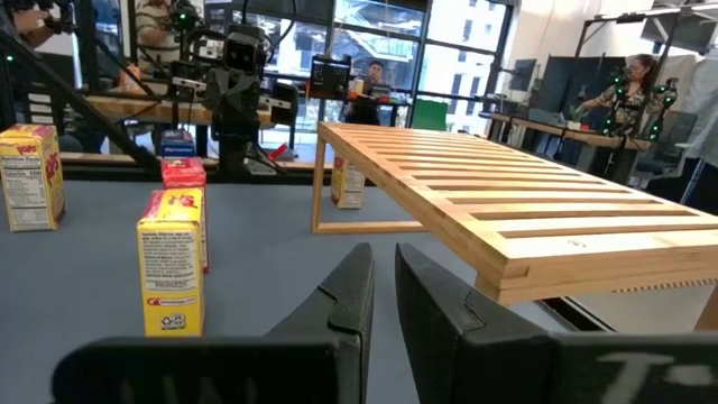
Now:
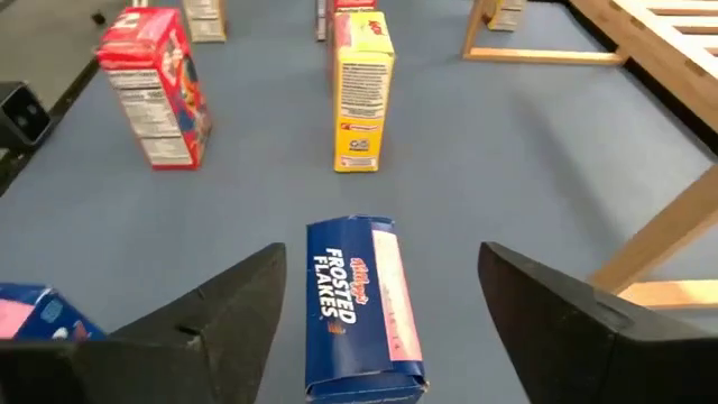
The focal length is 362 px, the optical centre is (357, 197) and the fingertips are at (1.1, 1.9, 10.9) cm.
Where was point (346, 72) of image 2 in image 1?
[146, 242]
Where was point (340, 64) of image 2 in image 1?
[139, 235]
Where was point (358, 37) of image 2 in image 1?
[164, 209]
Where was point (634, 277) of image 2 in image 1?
out of view
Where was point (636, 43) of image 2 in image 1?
[408, 201]
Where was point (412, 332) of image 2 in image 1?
out of view
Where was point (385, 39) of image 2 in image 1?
[194, 210]
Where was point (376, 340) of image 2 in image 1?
out of view
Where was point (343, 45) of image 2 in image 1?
[146, 215]
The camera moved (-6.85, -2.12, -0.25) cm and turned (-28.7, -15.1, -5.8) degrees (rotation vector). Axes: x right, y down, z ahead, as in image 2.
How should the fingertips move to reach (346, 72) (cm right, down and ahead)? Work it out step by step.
Same point in image 1: (146, 242)
Lens distortion: small
Corrected for the turn = (146, 242) rotated by (28.7, 15.1, 5.8) degrees = (256, 41)
Parallax in x = 256 - 346 = -90 px
Pixels from centre = 256 - 357 = -101 px
Depth = (focal length * move right - pixels from centre * move ahead) / parallax = (362 * (-6.85) - (-101) * (-0.25)) / (-90) = (-2479.7 - 25.25) / (-90) = -2504.95 / (-90) = 27.8 cm
Right of the camera = (x - centre x) * depth / focal length = (346 - 357) * 27.8 / 362 = -0.8 cm
Down from the camera = (y - centre y) * depth / focal length = (72 - 197) * 27.8 / 362 = -9.6 cm
Offset = (right, down, depth) - fingertips = (-0.8, -9.6, 27.8) - (1.1, 1.9, 10.9) = (-1.9, -11.5, 16.9) cm
Between the fingers? no
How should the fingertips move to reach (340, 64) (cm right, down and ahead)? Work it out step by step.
Same point in image 1: (139, 235)
Lens distortion: small
Corrected for the turn = (139, 235) rotated by (28.7, 15.1, 5.8) degrees = (249, 33)
Parallax in x = 249 - 340 = -91 px
Pixels from centre = 249 - 357 = -108 px
Depth = (focal length * move right - pixels from centre * move ahead) / parallax = (362 * (-6.85) - (-108) * (-0.25)) / (-91) = (-2479.7 - 27) / (-91) = -2506.7 / (-91) = 27.5 cm
Right of the camera = (x - centre x) * depth / focal length = (340 - 357) * 27.5 / 362 = -1.3 cm
Down from the camera = (y - centre y) * depth / focal length = (64 - 197) * 27.5 / 362 = -10.1 cm
Offset = (right, down, depth) - fingertips = (-1.3, -10.1, 27.5) - (1.1, 1.9, 10.9) = (-2.4, -12.0, 16.6) cm
Between the fingers? no
